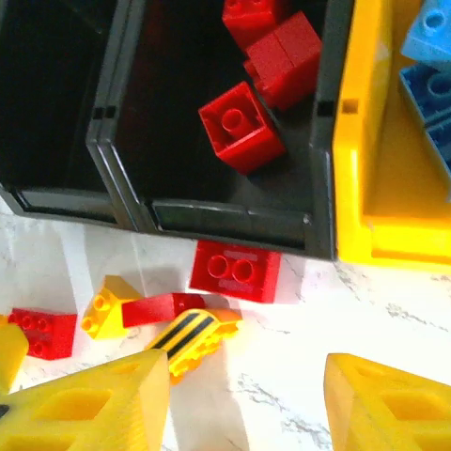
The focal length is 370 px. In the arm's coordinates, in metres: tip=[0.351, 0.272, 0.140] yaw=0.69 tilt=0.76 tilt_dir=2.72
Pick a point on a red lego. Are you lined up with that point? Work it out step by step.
Red lego: pixel (48, 329)
Going straight down, the gripper lands at: (335, 342)
Offset right in the image ≈ -0.194 m
Offset up in the image ≈ 0.003 m
Image right, in the arm's axes = (cos(yaw), sin(yaw)) = (cos(0.69), sin(0.69)) = (0.771, 0.637)
Image up, in the arm's axes = (-sin(yaw), cos(yaw)) = (-0.637, 0.771)
Move = offset right × image right + offset up × image up = -0.194 × (0.771, 0.637) + 0.003 × (-0.637, 0.771) = (-0.151, -0.121) m
Target = tip + move = (0.351, 0.272) + (-0.151, -0.121) = (0.200, 0.151) m
Distance to move = √((-0.151)² + (-0.121)²) = 0.193 m
Lined up (within 0.02 m)? 0.193 ≥ 0.02, so no
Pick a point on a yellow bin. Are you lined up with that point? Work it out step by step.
Yellow bin: pixel (398, 221)
Going straight down, the gripper lands at: (335, 342)
Offset right in the image ≈ 0.038 m
Offset up in the image ≈ 0.054 m
Image right, in the arm's axes = (cos(yaw), sin(yaw)) = (cos(0.69), sin(0.69)) = (0.771, 0.637)
Image up, in the arm's axes = (-sin(yaw), cos(yaw)) = (-0.637, 0.771)
Move = offset right × image right + offset up × image up = 0.038 × (0.771, 0.637) + 0.054 × (-0.637, 0.771) = (-0.005, 0.066) m
Target = tip + move = (0.351, 0.272) + (-0.005, 0.066) = (0.346, 0.338) m
Distance to move = √((-0.005)² + 0.066²) = 0.066 m
Lined up (within 0.02 m)? 0.066 ≥ 0.02, so no
